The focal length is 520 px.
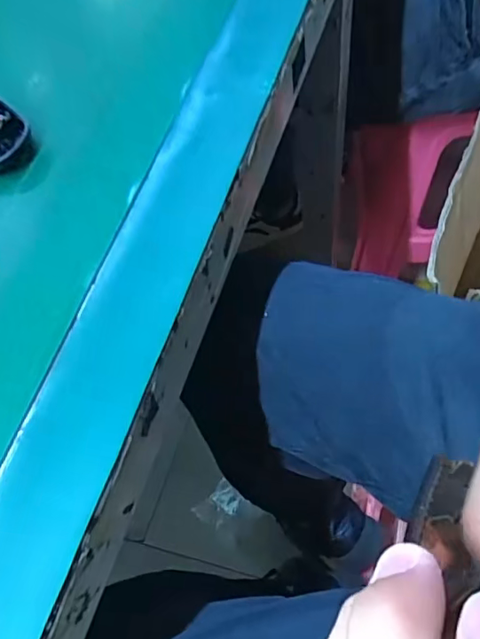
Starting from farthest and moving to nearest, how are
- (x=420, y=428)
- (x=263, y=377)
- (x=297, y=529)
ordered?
(x=297, y=529), (x=263, y=377), (x=420, y=428)

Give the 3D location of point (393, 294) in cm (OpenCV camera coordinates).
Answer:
(12.3, -1.7, 40.2)

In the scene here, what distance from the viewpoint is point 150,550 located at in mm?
912

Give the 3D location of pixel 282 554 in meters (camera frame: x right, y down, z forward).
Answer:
(0.086, 0.467, 0.957)

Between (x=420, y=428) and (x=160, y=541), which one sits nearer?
(x=420, y=428)

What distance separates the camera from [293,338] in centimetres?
37.7

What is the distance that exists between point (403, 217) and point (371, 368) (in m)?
0.92

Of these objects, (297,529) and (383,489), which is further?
(297,529)

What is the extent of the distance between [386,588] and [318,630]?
0.28 m

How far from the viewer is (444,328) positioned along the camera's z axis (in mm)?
361

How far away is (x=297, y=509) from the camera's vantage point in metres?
0.70

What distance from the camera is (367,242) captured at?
123.0cm

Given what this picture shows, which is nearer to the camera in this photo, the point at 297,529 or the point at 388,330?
the point at 388,330

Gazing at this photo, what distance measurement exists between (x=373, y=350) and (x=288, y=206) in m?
0.83

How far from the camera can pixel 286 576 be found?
28.36 inches

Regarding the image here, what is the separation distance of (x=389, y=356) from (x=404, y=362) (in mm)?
11

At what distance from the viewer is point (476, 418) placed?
33.1cm

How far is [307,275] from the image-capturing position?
0.42 m

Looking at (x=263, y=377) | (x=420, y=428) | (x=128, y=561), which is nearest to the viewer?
(x=420, y=428)

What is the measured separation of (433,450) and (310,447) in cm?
10.3

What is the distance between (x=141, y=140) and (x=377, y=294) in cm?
82.4

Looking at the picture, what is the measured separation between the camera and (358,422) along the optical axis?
1.198 ft

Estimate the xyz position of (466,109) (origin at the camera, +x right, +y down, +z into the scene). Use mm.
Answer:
(318, -285, 726)
